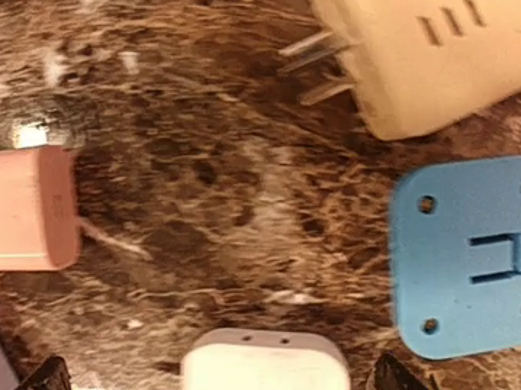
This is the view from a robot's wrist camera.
Q: To shift a zoomed-in viewing window from the blue plug block at (470,245) over to the pink cube adapter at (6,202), would the window move right or left?
A: Left
Q: With pixel x increasing to the right, is the image centre's x minus the pink cube adapter's x-coordinate positive or negative?
A: Positive
